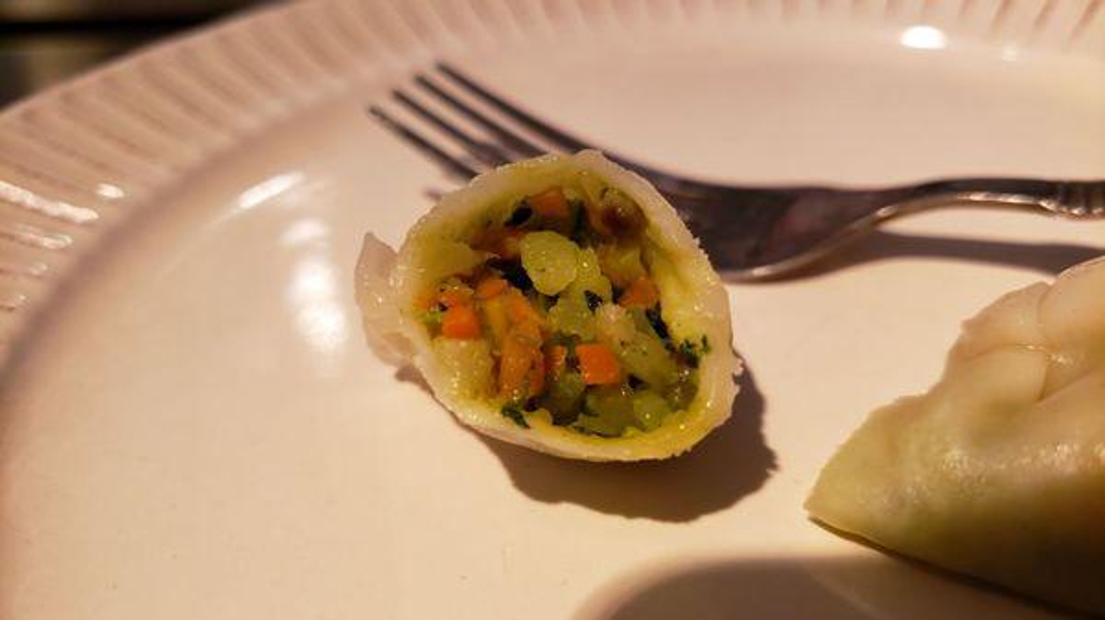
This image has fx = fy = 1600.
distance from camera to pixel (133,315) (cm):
21.6
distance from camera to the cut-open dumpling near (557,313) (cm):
19.1
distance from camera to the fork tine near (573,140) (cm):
24.2
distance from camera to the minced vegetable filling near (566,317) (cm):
19.1
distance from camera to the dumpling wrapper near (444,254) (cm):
19.4
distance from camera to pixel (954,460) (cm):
18.6
